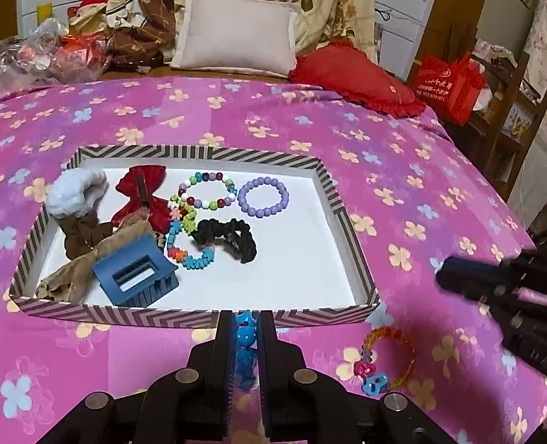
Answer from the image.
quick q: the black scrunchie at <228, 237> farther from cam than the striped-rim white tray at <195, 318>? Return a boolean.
true
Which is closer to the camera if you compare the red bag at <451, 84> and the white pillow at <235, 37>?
white pillow
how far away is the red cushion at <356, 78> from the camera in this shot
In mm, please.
764
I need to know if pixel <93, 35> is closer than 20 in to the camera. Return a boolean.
false
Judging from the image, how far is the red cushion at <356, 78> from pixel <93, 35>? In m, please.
0.839
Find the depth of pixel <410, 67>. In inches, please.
47.2
